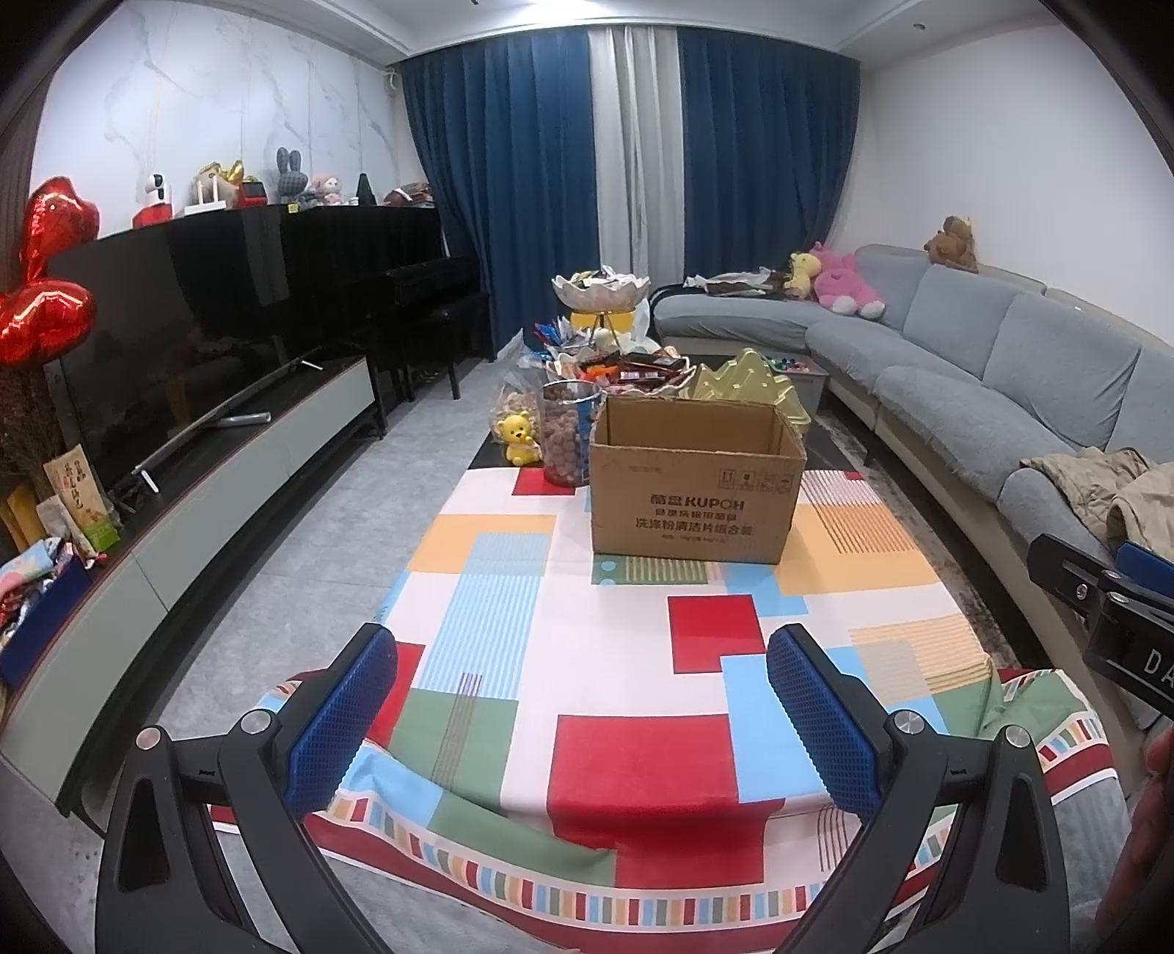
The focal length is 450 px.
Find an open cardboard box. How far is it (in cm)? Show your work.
Pixel: (696, 484)
Edges: (590, 475), (800, 485)
Size in the image = √((800 - 590)² + (485 - 475)²) = 210 px
Real size ≈ 22.9 cm
Distance from the camera = focal length · real size / size in the image = 450 · 22.9 / 210 = 49.1 cm
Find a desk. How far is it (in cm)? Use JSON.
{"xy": [632, 660], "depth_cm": 41.5}
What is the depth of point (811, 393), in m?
1.814
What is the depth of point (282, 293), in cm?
144.0
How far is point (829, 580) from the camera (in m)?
0.481
